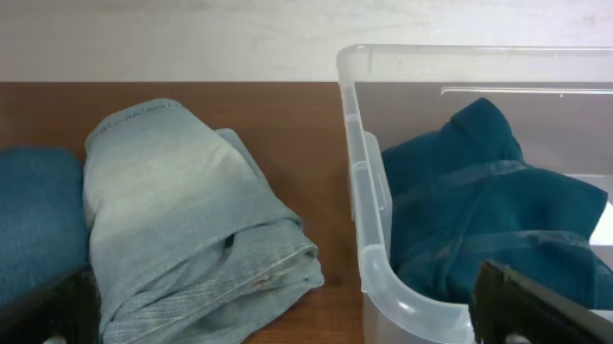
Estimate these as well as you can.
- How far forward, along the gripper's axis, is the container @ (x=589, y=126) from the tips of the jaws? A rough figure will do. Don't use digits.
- twenty-seven centimetres
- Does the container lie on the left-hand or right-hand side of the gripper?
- right
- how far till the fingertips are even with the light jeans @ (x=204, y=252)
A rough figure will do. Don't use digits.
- thirteen centimetres
